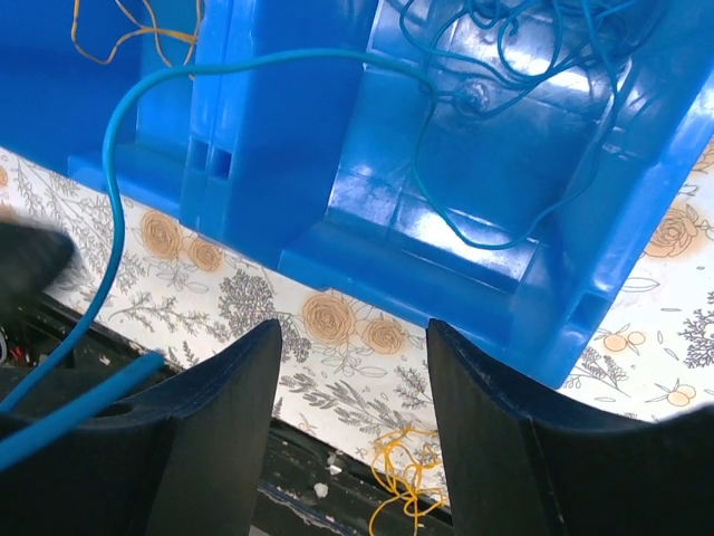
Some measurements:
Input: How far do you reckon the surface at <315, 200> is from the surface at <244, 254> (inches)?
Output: 2.7
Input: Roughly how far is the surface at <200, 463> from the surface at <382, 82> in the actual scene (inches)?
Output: 8.7
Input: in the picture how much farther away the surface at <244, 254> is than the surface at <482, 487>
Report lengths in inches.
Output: 4.7
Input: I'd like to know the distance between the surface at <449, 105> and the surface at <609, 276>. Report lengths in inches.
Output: 5.5
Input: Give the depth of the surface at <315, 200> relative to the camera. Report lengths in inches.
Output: 10.0
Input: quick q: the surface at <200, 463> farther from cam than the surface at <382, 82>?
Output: No
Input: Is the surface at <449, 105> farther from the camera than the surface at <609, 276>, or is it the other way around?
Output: surface at <449, 105>
